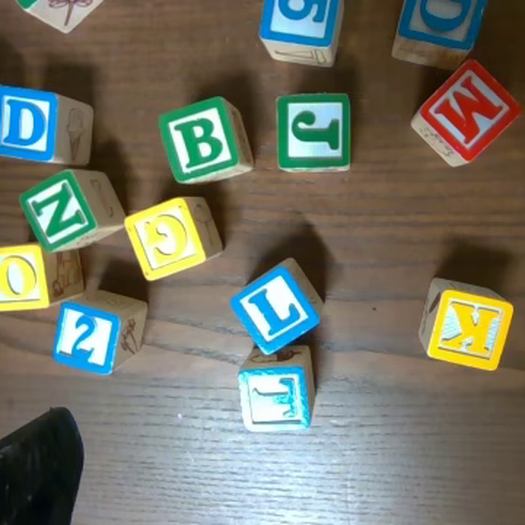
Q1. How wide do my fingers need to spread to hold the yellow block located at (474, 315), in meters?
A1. Probably around 0.030 m.

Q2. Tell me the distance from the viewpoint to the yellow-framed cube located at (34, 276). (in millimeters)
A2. It's roughly 216 mm from the lens.

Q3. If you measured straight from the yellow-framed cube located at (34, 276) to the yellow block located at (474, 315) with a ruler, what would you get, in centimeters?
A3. Estimated: 19.6 cm.

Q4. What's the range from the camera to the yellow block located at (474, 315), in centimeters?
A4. Depth: 19.7 cm.

